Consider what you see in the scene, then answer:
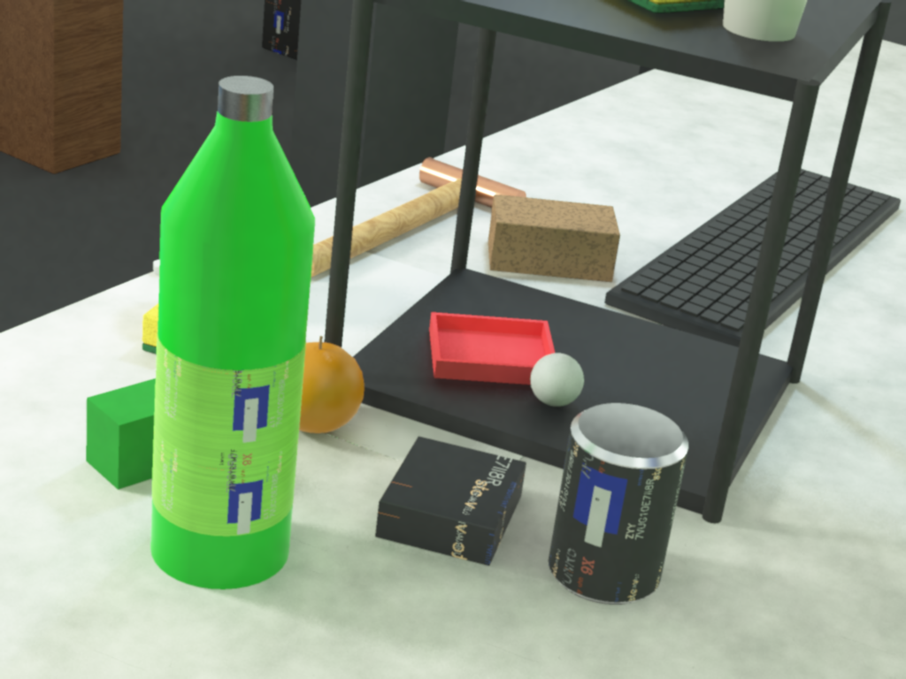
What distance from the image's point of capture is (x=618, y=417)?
1.02 m

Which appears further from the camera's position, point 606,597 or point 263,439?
point 606,597

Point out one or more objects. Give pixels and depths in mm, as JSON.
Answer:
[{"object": "bottle", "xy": [230, 351], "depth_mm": 922}, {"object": "keyboard", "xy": [727, 255], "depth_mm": 1505}]

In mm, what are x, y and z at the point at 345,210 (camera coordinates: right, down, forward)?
(-76, -92, 1153)

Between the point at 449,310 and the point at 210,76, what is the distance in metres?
2.68

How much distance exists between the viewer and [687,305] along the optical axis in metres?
1.40

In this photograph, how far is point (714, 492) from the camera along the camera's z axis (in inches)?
43.98

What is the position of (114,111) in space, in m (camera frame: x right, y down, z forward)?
(-0.696, -0.469, 3.335)

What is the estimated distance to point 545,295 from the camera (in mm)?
1389

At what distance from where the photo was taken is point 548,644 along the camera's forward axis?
3.239ft

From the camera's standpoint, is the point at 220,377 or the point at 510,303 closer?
the point at 220,377

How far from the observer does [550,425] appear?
1.19m

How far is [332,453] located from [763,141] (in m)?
0.88

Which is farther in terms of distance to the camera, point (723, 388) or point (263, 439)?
point (723, 388)

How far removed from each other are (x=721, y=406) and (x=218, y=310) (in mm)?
483

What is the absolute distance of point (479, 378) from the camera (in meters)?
1.24

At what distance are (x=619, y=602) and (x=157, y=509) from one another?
0.29 metres

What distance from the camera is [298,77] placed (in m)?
2.89
